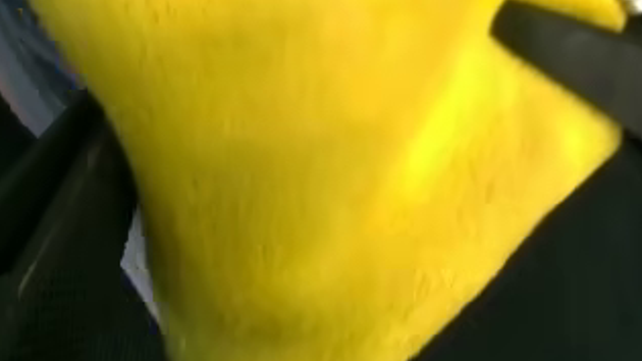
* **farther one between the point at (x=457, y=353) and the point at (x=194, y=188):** The point at (x=457, y=353)
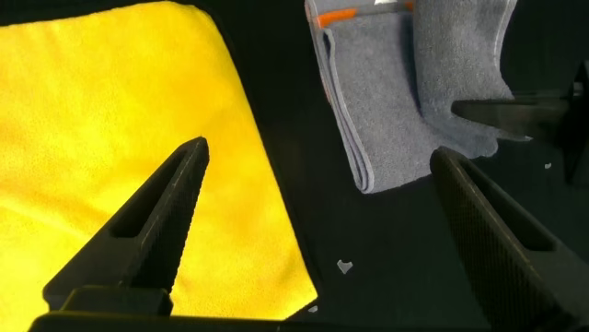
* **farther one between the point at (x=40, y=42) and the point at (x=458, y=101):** The point at (x=458, y=101)
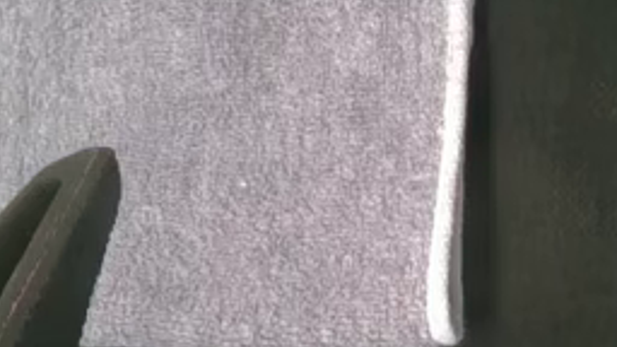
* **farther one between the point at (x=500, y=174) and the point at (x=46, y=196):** The point at (x=500, y=174)
